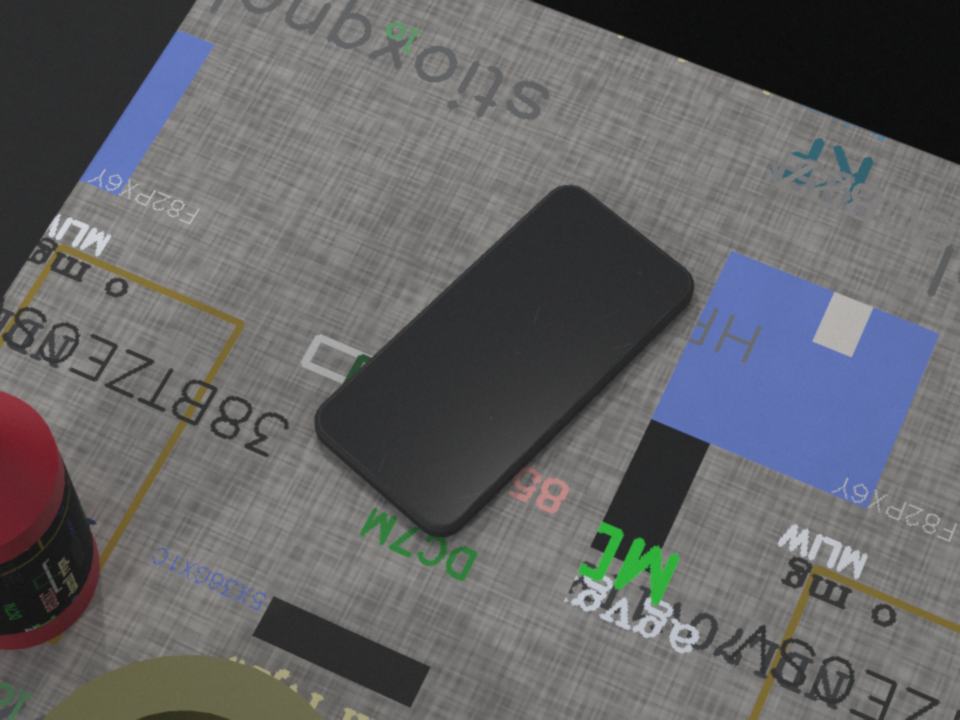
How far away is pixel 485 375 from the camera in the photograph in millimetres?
761

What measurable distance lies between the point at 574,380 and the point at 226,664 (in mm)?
171

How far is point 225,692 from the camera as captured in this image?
0.665m

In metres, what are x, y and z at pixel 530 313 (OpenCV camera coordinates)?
(0.018, -0.017, 0.772)

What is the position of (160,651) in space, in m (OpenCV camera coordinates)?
(-0.109, 0.099, 0.721)

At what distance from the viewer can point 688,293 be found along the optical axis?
0.777 meters

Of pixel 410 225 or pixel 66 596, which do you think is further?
pixel 410 225

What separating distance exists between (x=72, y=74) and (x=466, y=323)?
118.0 cm

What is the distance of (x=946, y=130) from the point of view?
1227 millimetres

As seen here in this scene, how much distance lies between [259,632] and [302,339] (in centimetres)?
11.4

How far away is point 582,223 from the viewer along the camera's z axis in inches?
31.10

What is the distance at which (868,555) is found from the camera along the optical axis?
29.10 inches

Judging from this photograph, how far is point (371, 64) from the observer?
2.729 feet

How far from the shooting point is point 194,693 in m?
0.664

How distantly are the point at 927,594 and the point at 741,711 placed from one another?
0.259 feet

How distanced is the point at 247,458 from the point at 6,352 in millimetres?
99

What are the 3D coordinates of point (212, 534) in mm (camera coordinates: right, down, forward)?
(-93, 61, 741)

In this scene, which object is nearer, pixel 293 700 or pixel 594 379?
pixel 293 700

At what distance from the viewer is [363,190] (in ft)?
2.643

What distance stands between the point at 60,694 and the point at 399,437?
146 mm
